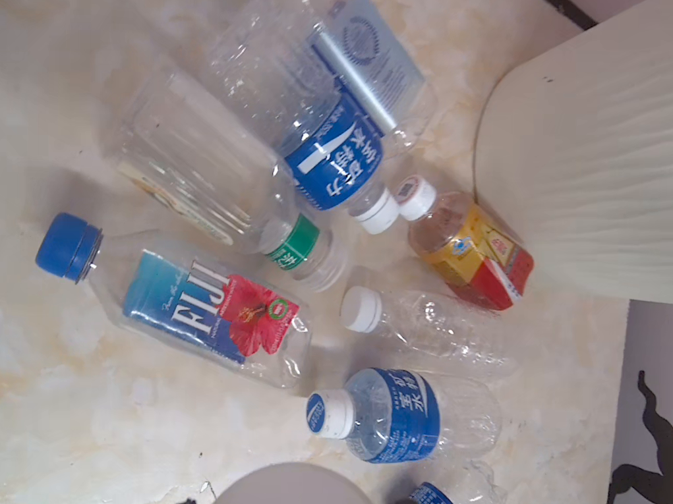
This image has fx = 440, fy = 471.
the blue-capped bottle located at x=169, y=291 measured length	16.5 cm.
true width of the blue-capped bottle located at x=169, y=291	5.2 cm.
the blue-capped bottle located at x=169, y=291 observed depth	23.7 cm.
